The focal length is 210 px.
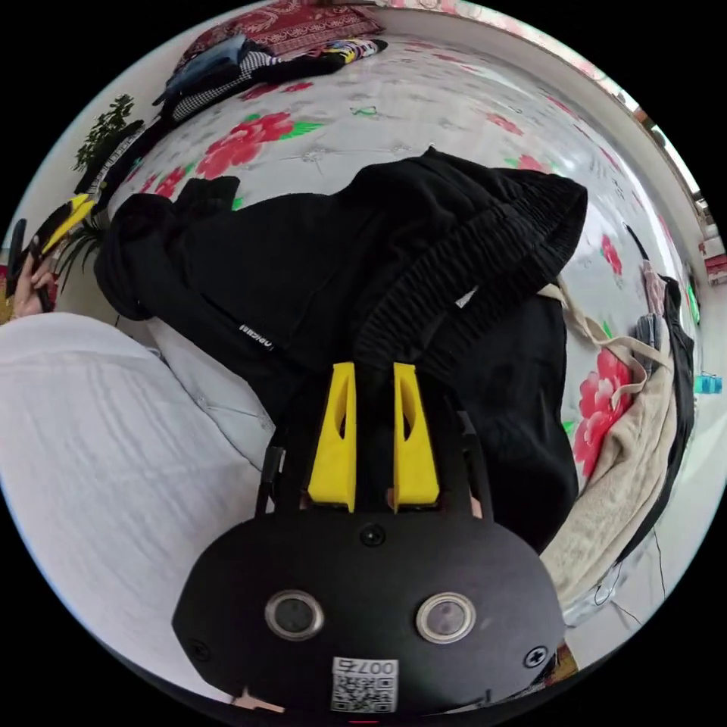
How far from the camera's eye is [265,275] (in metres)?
0.196

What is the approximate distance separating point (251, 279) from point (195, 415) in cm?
17.2

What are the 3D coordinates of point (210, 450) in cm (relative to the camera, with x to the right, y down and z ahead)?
(-18.2, 9.6, 20.0)

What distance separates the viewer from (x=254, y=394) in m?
0.197

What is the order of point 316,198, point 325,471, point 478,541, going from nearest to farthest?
point 478,541 → point 325,471 → point 316,198

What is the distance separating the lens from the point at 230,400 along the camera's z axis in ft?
0.659

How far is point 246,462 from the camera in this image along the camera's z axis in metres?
0.204

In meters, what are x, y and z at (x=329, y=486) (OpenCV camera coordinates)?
(-0.011, 0.037, 0.061)

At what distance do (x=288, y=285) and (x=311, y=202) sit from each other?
0.340ft

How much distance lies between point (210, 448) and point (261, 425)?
0.269 feet

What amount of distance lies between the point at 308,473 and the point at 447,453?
0.049 meters

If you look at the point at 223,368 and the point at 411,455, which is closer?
the point at 411,455

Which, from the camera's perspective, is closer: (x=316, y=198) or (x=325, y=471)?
(x=325, y=471)

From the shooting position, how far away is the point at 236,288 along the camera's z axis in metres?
0.196

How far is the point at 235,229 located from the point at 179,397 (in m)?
0.215

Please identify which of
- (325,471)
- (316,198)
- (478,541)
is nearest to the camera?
(478,541)

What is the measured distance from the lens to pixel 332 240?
190 mm

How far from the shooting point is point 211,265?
195 mm

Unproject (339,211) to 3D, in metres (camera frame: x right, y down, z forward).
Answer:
(-0.026, -0.164, 0.185)

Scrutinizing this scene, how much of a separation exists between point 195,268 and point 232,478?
0.254 metres

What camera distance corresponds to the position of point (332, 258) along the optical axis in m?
0.192

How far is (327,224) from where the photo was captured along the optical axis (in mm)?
189

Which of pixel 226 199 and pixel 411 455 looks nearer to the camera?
pixel 411 455
